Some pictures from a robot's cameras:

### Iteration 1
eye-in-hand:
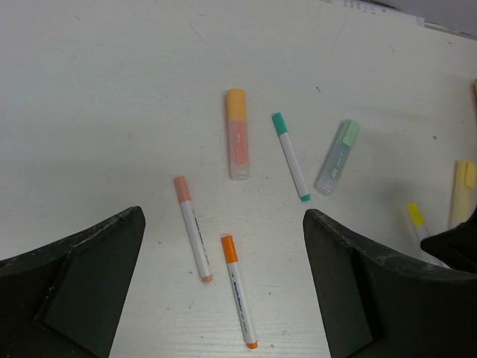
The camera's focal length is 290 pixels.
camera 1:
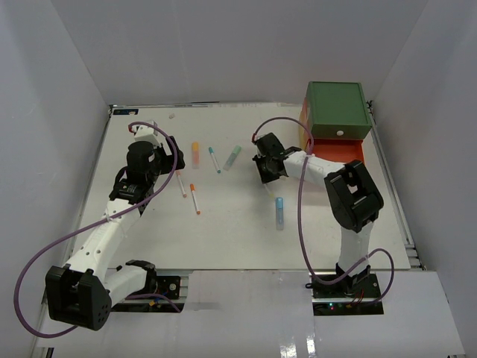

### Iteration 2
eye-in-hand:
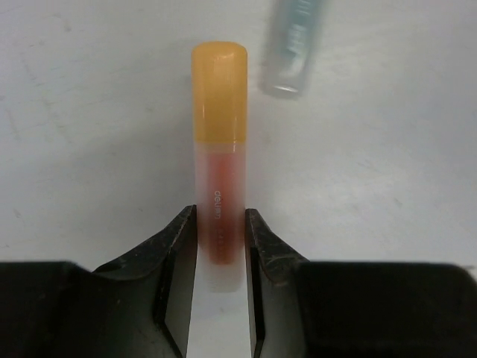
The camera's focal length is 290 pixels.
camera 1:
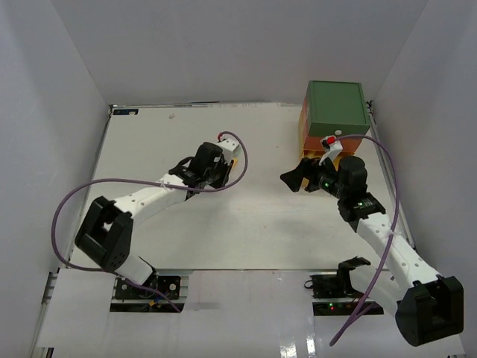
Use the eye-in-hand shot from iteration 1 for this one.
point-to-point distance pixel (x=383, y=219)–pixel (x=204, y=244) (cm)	25
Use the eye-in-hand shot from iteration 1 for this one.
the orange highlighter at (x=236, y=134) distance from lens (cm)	36
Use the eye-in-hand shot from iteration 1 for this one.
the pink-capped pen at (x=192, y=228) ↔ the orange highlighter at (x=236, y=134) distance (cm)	13
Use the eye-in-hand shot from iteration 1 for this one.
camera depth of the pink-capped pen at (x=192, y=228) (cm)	33
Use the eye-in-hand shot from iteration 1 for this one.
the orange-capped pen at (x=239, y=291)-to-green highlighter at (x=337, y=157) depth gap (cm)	7
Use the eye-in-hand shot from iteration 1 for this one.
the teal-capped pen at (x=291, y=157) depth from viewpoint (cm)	38
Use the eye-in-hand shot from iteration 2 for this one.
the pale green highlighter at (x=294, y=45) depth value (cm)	15
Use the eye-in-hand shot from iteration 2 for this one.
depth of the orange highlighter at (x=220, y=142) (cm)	13
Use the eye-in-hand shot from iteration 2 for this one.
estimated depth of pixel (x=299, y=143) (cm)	17
